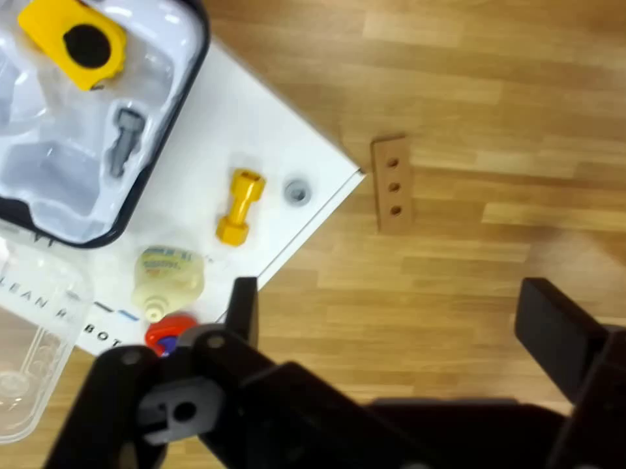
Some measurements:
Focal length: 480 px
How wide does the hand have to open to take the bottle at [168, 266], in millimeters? about 55 millimeters
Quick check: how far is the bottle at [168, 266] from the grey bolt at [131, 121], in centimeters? about 12.7 centimeters
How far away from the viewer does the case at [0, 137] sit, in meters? about 0.344 meters
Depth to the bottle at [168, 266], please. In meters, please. about 0.408 meters
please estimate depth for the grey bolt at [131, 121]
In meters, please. about 0.342 meters
